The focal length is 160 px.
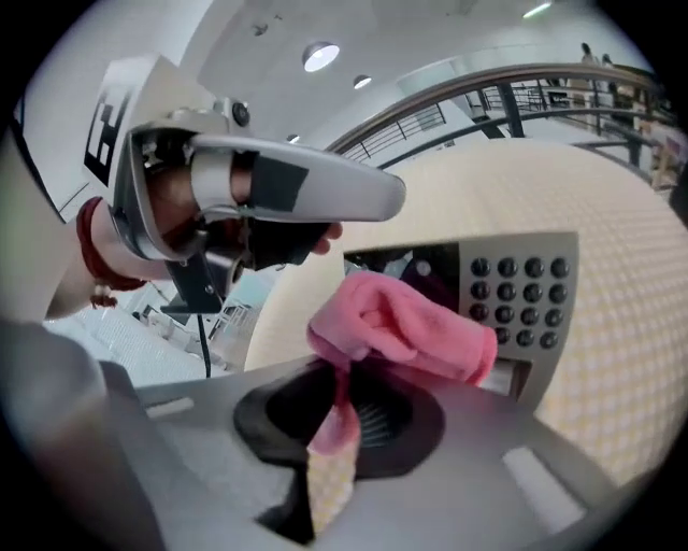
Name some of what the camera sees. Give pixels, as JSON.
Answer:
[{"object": "keypad", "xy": [516, 297]}, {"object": "cloth", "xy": [398, 329]}]

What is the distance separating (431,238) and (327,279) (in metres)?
0.26

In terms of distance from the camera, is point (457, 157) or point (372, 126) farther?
point (372, 126)

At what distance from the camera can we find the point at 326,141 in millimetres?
5748

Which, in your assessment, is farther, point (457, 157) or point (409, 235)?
point (457, 157)

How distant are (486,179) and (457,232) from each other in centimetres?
18.8

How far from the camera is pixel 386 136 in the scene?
5.38 meters

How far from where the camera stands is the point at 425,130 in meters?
4.93

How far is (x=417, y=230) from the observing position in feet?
1.00

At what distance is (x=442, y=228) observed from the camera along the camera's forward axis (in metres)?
0.26

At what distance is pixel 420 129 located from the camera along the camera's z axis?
4.88 meters

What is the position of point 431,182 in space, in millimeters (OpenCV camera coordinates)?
(243, -256, 394)

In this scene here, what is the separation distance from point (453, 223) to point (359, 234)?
26.1cm

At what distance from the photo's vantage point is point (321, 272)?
457 millimetres

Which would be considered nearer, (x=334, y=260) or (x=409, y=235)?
(x=409, y=235)

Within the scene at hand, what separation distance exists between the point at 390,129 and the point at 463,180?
7486mm

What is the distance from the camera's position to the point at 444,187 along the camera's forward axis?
0.34 meters

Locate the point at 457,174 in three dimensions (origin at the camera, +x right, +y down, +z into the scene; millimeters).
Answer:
(292, -256, 337)
